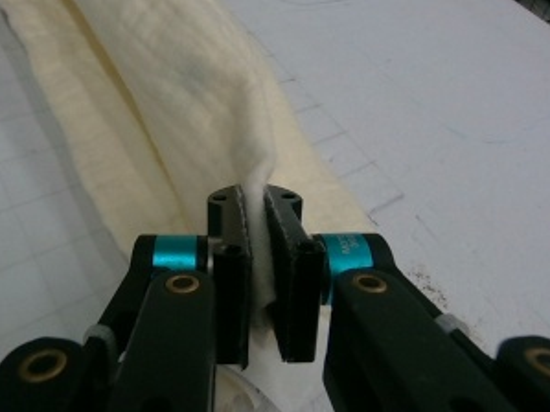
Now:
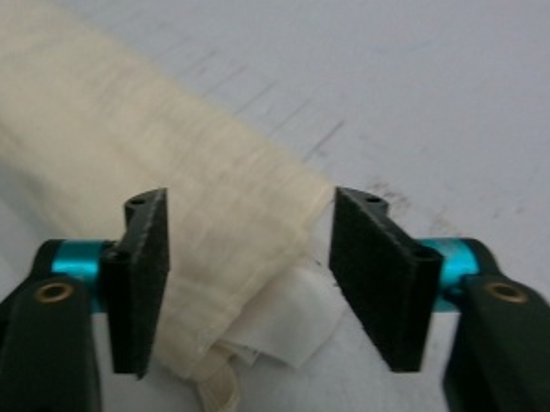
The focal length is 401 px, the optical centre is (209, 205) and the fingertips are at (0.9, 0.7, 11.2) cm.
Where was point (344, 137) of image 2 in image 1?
[400, 211]
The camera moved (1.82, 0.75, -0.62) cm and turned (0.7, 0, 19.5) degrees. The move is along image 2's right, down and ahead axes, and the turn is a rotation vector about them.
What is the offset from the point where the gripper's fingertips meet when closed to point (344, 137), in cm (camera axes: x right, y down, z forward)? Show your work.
Match in image 1: (400, 211)
Lens distortion: small
Corrected for the turn = (400, 211) rotated by (-0.7, 0, -19.5) degrees = (392, 152)
Shift in x = 392 - 344 = 48 px
Pixels from centre = 392 - 209 = 183 px
Depth = (focal length × move right - pixels from centre × move ahead) / shift = (401 × 1.82 - 183 × (-0.62)) / 48 = (729.82 - (-113.46)) / 48 = 843.28 / 48 = 17.6 cm
Right of the camera = (x - centre x) × depth / focal length = (344 - 209) × 17.6 / 401 = 5.9 cm
Down from the camera = (y - centre y) × depth / focal length = (137 - 205) × 17.6 / 401 = -3.0 cm
Offset = (right, down, depth) - fingertips = (5.9, -3.0, 17.6) - (0.9, 0.7, 11.2) = (5.0, -3.7, 6.4) cm
Between the fingers? no
